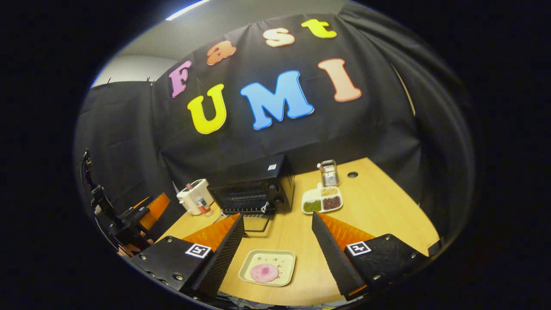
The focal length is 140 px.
Query: Which one is closer to the lens, the spot at pixel 192,186 or the spot at pixel 242,140, in this image?
Result: The spot at pixel 192,186.
Query: I need to know which is nearer the camera, the spot at pixel 359,195 or the spot at pixel 291,125.
Result: The spot at pixel 359,195.
Query: Work out how far the spot at pixel 201,75 is from the camera's viewpoint. No need to be exact. Spell it out.
Result: Seventy-one centimetres.
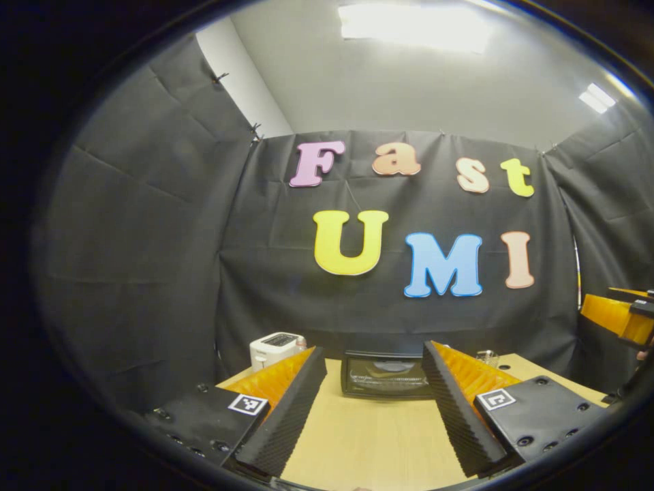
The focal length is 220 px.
Query: Which one is closer to the lens, the oven at 388,374 or the spot at pixel 281,97, in this image?
Result: The oven at 388,374.
Query: I need to know which is nearer the camera, the spot at pixel 324,184 or the spot at pixel 468,256.
Result: The spot at pixel 468,256.
Query: Work out how far the spot at pixel 432,121 is from the camera's viewpoint. No need to be exact. Spell it out.
Result: Two hundred one centimetres.
